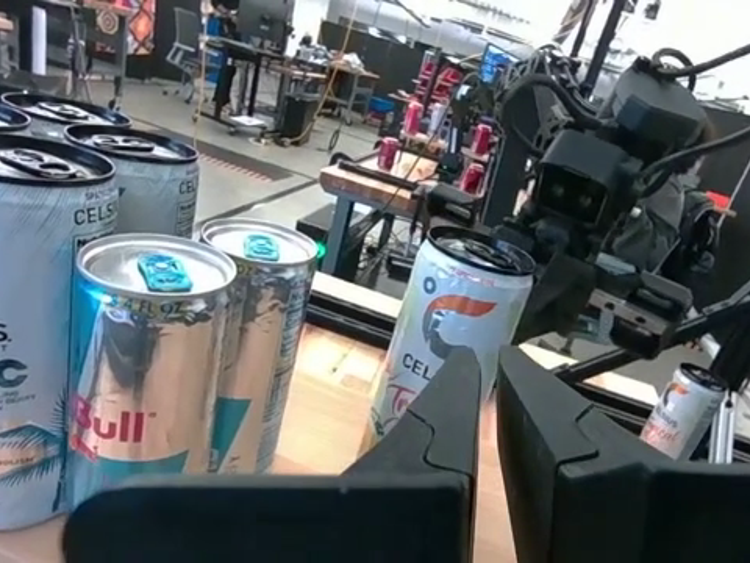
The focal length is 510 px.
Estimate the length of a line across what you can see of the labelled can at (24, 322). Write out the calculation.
Actual size: about 16.3 cm
Edge pixels: (24, 136), (24, 526)
Size in pixels = 526 - 136 = 390 px
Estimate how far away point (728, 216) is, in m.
3.655
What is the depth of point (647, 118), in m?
0.315
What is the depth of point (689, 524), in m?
0.036
